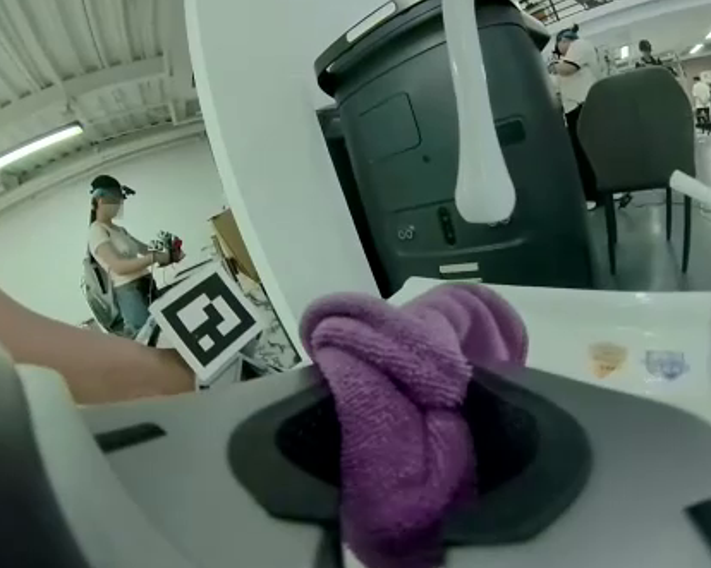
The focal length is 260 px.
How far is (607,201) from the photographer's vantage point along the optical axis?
2.395 ft

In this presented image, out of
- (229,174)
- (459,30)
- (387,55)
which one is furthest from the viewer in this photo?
(229,174)

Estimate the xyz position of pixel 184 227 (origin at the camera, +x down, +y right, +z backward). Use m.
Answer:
(-0.546, -1.935, -2.717)

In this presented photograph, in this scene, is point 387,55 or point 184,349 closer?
point 184,349

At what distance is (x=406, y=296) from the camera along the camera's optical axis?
0.421m

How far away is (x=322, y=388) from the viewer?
8.7 centimetres

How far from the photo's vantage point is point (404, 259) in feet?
2.121

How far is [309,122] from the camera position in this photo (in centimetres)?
54.9

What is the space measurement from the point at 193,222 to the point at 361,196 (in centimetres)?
282.9

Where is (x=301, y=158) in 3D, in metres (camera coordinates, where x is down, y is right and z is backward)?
(-0.281, -0.134, -0.556)

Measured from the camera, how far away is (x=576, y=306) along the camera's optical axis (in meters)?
0.225

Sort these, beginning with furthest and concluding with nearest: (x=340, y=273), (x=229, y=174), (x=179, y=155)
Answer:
(x=179, y=155) → (x=340, y=273) → (x=229, y=174)

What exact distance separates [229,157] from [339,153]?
1.536ft

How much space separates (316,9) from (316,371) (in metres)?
0.884

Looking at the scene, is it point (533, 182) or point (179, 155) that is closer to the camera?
point (533, 182)

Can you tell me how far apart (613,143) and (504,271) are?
656 mm

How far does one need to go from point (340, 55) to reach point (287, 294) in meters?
0.540

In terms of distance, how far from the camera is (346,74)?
0.488 meters

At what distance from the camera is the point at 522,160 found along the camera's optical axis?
0.361m

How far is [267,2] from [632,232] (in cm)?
186.1

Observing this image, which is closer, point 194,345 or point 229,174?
point 194,345

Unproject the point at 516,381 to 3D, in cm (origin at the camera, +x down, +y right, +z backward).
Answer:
(3.4, 4.9, -7.3)

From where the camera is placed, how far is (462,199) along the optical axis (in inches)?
4.44
